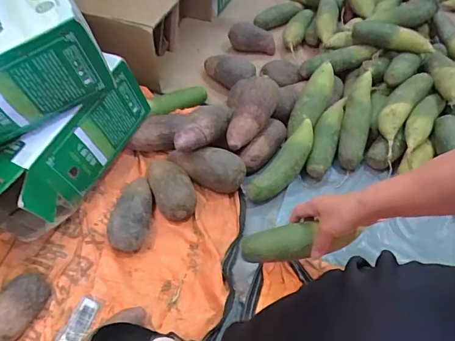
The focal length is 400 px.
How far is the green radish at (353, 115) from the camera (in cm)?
83.2
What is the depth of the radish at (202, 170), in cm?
77.8
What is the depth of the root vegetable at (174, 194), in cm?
76.0
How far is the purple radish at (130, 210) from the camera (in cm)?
72.6
